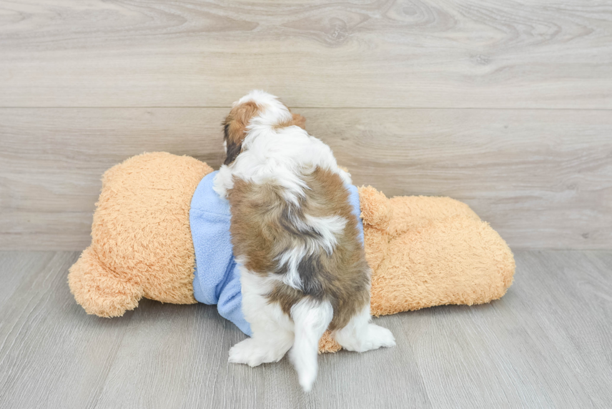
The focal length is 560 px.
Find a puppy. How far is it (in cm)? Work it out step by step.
Position in the image: (291, 240)
Endpoints: (256, 90), (311, 385)
Apparent size = √((311 - 256)² + (385 - 90)²) = 300 px
Actual size ≈ 25.0 cm
Depth = focal length · actual size / apparent size = 560 · 25.0 / 300 = 46.7 cm
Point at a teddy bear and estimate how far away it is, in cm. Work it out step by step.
Position in the image: (168, 255)
Endpoints: (93, 236), (511, 258)
Apparent size = √((511 - 93)² + (258 - 236)²) = 419 px
Actual size ≈ 41.3 cm
Depth = focal length · actual size / apparent size = 560 · 41.3 / 419 = 55.2 cm
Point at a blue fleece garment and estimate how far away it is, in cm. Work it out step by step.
Position in the image: (220, 253)
Endpoints: (202, 301), (217, 172)
Apparent size = √((217 - 202)² + (301 - 172)²) = 130 px
Actual size ≈ 12.3 cm
Depth = focal length · actual size / apparent size = 560 · 12.3 / 130 = 53.0 cm
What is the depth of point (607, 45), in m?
0.58
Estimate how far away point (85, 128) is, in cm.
59.2
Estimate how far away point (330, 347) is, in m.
0.51
